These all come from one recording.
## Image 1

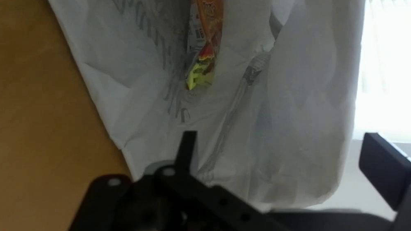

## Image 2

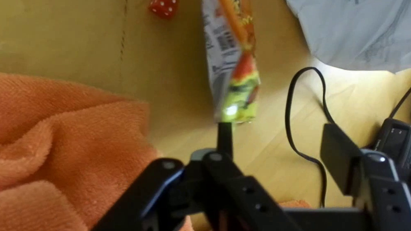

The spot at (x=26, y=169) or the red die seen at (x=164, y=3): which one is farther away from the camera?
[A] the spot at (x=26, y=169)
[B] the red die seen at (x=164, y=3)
B
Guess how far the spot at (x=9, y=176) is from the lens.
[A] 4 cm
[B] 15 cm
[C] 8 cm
B
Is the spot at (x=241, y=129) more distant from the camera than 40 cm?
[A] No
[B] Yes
A
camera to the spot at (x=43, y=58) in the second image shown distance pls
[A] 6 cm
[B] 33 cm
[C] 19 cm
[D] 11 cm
C
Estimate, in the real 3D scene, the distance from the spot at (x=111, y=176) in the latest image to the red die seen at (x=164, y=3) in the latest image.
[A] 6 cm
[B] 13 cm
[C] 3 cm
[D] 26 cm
B
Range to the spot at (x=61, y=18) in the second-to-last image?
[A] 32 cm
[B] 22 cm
B
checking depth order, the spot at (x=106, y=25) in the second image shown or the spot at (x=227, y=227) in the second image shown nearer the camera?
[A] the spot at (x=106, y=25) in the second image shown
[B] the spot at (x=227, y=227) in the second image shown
B
